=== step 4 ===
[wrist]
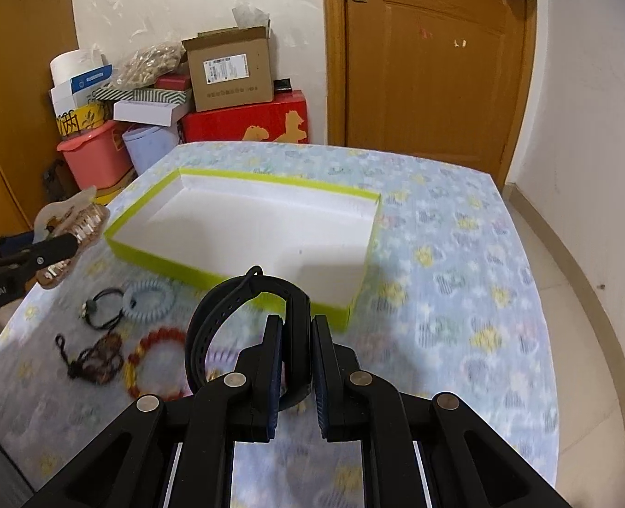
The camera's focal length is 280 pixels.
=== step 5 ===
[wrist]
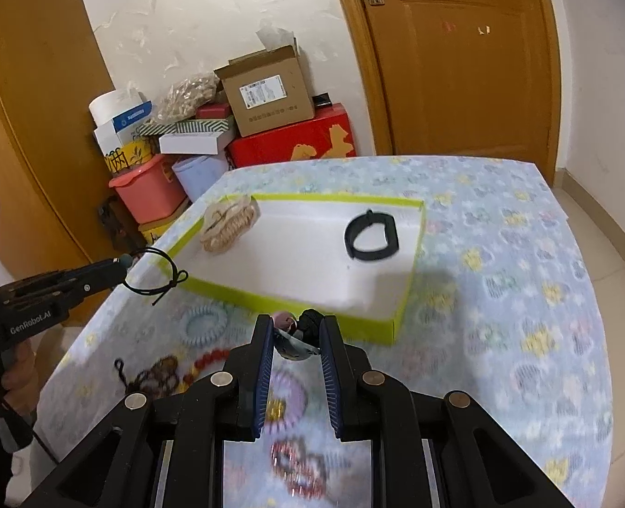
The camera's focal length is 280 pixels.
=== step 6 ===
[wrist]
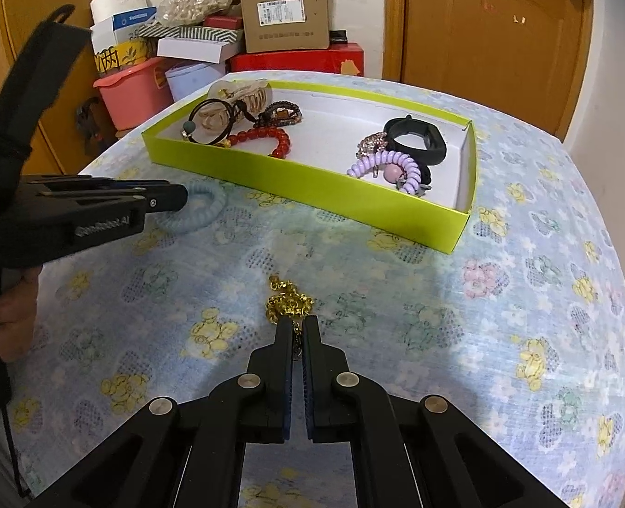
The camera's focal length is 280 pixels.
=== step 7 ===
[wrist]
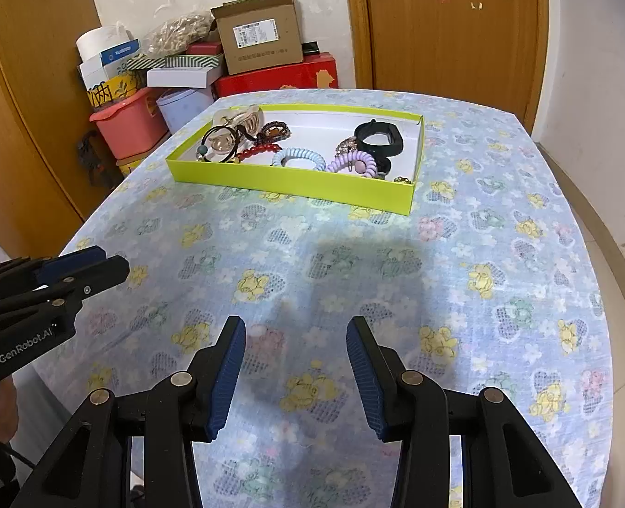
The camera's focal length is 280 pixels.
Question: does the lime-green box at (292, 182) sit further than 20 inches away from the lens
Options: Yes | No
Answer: No

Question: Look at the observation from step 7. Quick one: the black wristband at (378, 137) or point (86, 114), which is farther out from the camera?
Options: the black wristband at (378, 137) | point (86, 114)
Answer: point (86, 114)

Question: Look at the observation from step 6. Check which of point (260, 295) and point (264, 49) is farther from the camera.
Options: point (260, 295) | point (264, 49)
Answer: point (264, 49)

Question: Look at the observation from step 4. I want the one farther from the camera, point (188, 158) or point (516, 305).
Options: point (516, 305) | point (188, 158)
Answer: point (188, 158)

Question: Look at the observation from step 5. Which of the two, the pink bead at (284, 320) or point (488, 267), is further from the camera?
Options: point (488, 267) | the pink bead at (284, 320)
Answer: point (488, 267)

